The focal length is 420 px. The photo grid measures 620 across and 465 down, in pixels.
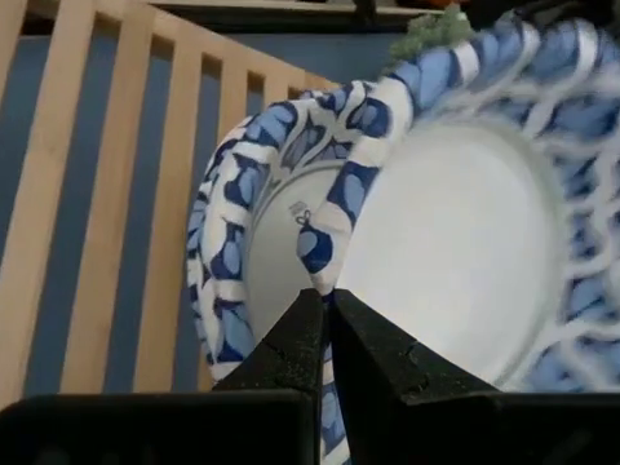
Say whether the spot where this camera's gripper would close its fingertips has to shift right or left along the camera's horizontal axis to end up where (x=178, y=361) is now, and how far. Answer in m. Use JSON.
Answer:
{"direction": "left", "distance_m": 0.064}

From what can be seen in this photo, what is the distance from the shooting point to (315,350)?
0.072m

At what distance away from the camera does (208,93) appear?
0.240 meters

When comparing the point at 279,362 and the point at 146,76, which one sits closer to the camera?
the point at 279,362

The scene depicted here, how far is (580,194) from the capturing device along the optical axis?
0.190 meters

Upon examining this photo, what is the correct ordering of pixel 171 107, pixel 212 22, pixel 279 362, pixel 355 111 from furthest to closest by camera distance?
1. pixel 212 22
2. pixel 171 107
3. pixel 355 111
4. pixel 279 362

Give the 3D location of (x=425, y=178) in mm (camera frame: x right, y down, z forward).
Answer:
(43, -20, 160)

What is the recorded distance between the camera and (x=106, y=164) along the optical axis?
18.7 centimetres

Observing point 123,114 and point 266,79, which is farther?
point 266,79

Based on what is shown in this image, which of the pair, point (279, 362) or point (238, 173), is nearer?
point (279, 362)

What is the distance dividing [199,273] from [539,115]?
0.473 feet

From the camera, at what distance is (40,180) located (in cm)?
16.8

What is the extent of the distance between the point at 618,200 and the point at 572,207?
0.017 meters

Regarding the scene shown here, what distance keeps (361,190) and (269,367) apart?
0.198 feet

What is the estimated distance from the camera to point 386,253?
15.5cm

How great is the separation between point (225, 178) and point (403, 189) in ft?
0.213

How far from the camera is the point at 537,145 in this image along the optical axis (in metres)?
0.178

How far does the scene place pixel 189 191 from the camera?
20.7 centimetres

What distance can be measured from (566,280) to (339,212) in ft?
0.463

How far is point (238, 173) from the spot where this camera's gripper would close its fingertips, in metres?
0.063

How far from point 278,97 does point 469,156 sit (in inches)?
5.25

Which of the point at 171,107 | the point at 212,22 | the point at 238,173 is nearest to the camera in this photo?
the point at 238,173

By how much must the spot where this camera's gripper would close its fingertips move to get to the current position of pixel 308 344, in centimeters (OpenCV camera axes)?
(-0.5, 0.0, -3.6)

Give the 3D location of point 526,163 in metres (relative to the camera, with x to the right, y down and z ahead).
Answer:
(0.091, -0.029, 0.181)

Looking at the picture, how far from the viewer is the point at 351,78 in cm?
54.7

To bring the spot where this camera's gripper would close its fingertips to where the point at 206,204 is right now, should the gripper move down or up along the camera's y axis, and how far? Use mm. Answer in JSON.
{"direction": "up", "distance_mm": 30}

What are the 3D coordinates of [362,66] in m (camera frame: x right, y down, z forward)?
(0.069, -0.222, 0.565)
